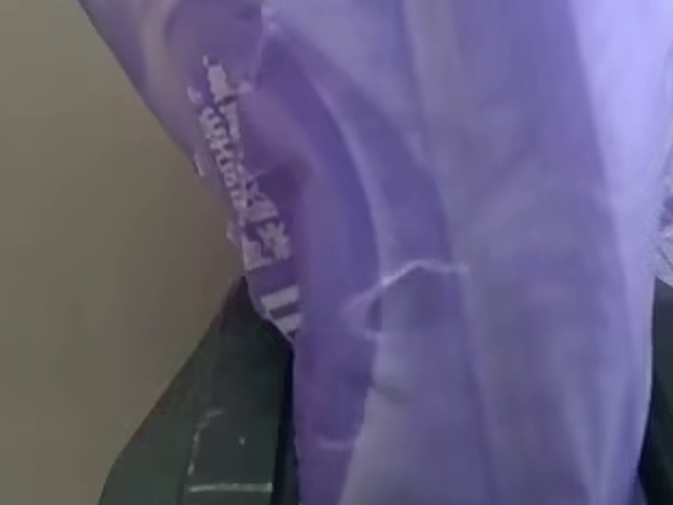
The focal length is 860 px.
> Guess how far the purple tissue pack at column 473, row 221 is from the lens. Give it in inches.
The purple tissue pack at column 473, row 221 sits about 2 inches away.
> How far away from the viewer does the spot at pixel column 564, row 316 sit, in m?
Around 0.06 meters.
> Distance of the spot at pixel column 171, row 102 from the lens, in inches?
3 inches, roughly.
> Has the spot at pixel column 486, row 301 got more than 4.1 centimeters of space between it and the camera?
yes
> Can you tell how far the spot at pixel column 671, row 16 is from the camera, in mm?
Its depth is about 66 millimeters.
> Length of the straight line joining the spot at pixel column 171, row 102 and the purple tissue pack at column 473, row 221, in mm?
It comes to 29 millimeters.
